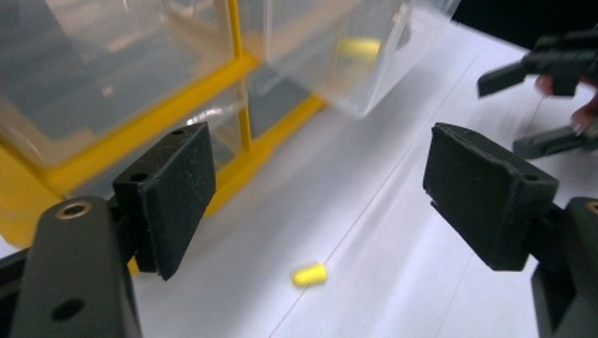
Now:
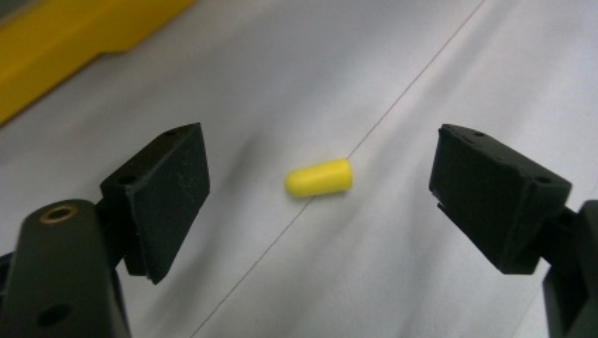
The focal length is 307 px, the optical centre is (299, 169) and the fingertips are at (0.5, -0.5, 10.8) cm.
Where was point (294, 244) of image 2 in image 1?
[300, 313]
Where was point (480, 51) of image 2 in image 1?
[393, 198]
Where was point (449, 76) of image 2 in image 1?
[377, 214]
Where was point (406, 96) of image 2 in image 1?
[354, 228]
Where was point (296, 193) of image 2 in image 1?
[298, 283]
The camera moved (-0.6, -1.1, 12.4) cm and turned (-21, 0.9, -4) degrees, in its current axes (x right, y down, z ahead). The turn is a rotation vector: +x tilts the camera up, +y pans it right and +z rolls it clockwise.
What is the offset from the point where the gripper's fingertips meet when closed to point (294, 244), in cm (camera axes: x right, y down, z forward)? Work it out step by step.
In image 1: (300, 313)
Lens distortion: small
Corrected for the turn = (300, 313) rotated by (21, -0.9, 4) degrees = (290, 191)
Disparity in y = 191 − 244 = -53 px
Pixels from centre = 191 − 169 = 22 px
Depth = (focal length × move down − pixels from centre × move ahead) ÷ disparity = (307 × (-1.1) − 22 × 12.4) ÷ (-53) = (-337.7 − 272.8) ÷ (-53) = -610.5 ÷ (-53) = 11.5 cm
Right of the camera = (x − centre x) × depth ÷ focal length = (294 − 299) × 11.5 ÷ 307 = -0.2 cm
Down from the camera = (y − centre y) × depth ÷ focal length = (244 − 169) × 11.5 ÷ 307 = 2.8 cm
Offset = (right, down, depth) − fingertips = (-0.2, 2.8, 11.5) − (0.5, -0.5, 10.8) = (-0.7, 3.3, 0.7) cm
Would the fingertips close on that exact spot? no
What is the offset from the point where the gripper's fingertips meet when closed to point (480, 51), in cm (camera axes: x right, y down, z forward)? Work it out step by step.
In image 1: (393, 198)
Lens distortion: small
Corrected for the turn = (393, 198) rotated by (21, -0.9, 4) degrees = (392, 90)
Disparity in x = 392 − 480 = -88 px
Pixels from centre = 392 − 299 = 93 px
Depth = (focal length × move right − pixels from centre × move ahead) ÷ disparity = (307 × (-0.6) − 93 × 12.4) ÷ (-88) = (-184.2 − 1153.2) ÷ (-88) = -1337.4 ÷ (-88) = 15.2 cm
Right of the camera = (x − centre x) × depth ÷ focal length = (480 − 299) × 15.2 ÷ 307 = 9.0 cm
Down from the camera = (y − centre y) × depth ÷ focal length = (51 − 169) × 15.2 ÷ 307 = -5.8 cm
Offset = (right, down, depth) − fingertips = (9.0, -5.8, 15.2) − (0.5, -0.5, 10.8) = (8.5, -5.3, 4.4) cm
Would the fingertips close on that exact spot? no
